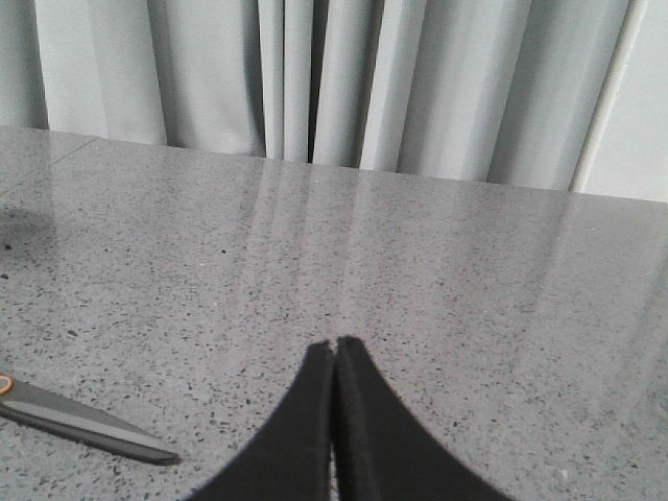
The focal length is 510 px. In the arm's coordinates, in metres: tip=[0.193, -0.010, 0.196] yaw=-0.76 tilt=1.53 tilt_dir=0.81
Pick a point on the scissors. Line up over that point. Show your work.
Scissors: pixel (26, 404)
Going straight down, the gripper lands: below the picture
Gap right in the picture ~ -0.118 m
Gap up in the picture ~ 0.070 m
Picture right, in the arm's axes = (cos(yaw), sin(yaw)) = (cos(-0.76), sin(-0.76)) = (0.725, -0.689)
Picture up, in the arm's axes = (-sin(yaw), cos(yaw)) = (0.689, 0.725)
Move = gap right * picture right + gap up * picture up = -0.118 * (0.725, -0.689) + 0.070 * (0.689, 0.725) = (-0.037, 0.132) m
New position = tip + move = (0.193, -0.010) + (-0.037, 0.132) = (0.156, 0.122) m
Length of the move = sqrt((-0.037)**2 + 0.132**2) = 0.137 m
Lined up already (within 0.02 m)? 0.137 >= 0.02, so no
